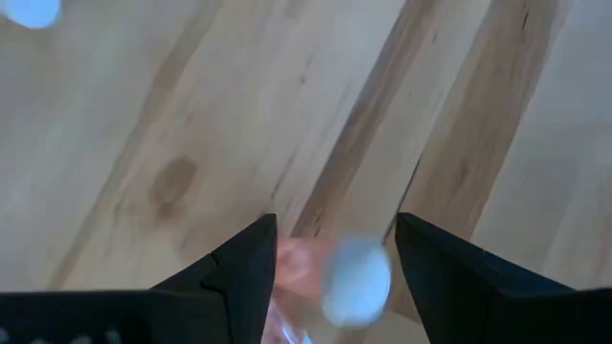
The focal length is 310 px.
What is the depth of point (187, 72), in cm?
16.0
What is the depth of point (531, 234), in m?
0.17
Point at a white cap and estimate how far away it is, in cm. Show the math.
Location: (358, 268)
Edges: (323, 280), (390, 283)
Apparent size = √((390 − 323)² + (283 − 280)²) = 67 px
Real size ≈ 3.5 cm
Distance = focal length × real size ÷ apparent size = 310 × 3.5 ÷ 67 = 16.2 cm
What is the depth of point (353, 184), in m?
0.16
